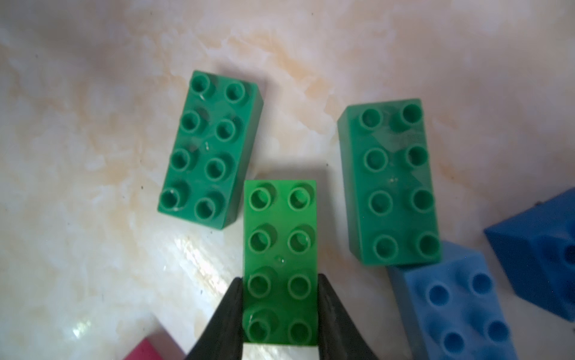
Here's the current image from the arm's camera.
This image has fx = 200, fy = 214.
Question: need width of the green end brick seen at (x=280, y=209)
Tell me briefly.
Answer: Somewhere near 3.1 centimeters.

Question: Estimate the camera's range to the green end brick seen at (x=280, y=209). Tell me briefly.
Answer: Approximately 8.8 centimeters.

